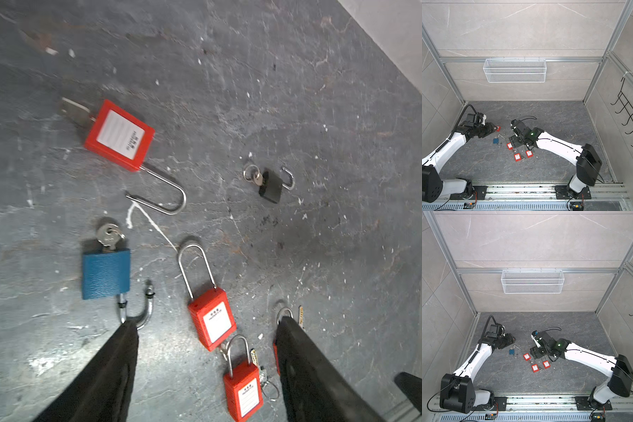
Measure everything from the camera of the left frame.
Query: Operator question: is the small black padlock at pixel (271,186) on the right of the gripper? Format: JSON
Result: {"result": true}
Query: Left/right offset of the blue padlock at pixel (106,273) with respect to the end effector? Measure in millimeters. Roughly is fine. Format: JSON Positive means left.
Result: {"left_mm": 82}
